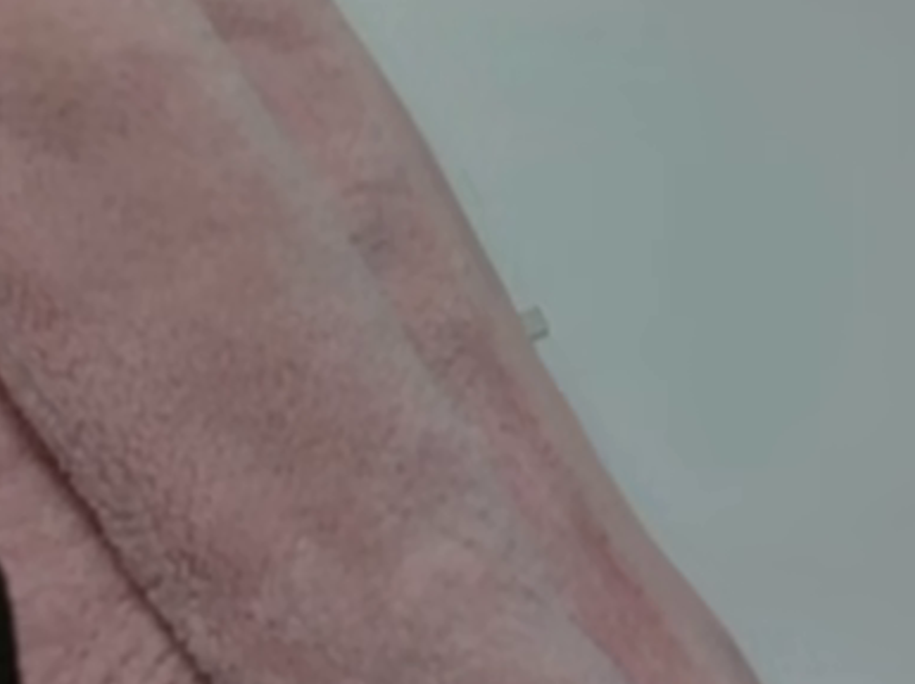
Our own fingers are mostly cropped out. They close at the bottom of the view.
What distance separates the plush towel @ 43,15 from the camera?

Approx. 21.5 cm

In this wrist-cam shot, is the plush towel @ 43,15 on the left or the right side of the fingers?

Left

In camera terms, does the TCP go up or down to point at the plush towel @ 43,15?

Up

